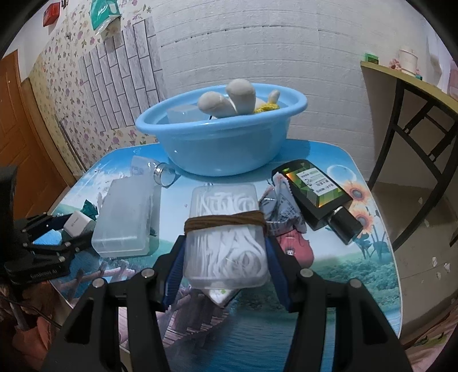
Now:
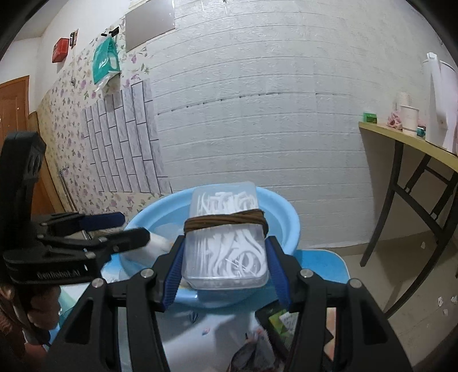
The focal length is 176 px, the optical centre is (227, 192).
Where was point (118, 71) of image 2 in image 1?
[118, 15]
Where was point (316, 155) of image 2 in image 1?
[317, 84]
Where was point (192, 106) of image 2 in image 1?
[196, 36]
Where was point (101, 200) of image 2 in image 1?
[103, 140]
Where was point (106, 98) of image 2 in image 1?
[106, 40]
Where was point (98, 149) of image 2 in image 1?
[99, 90]
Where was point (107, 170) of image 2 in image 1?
[108, 109]
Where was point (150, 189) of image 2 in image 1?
hidden
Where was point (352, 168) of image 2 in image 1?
[352, 102]
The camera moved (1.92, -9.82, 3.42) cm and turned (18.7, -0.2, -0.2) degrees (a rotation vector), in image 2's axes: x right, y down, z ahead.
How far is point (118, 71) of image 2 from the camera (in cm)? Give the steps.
Match in image 1: (118, 15)
Lens distortion: too large to triangulate
Depth ≈ 60.0 cm
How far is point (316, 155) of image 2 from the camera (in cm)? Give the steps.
Match in image 1: (317, 84)
Lens distortion: too large to triangulate
Depth ≈ 63.9 cm
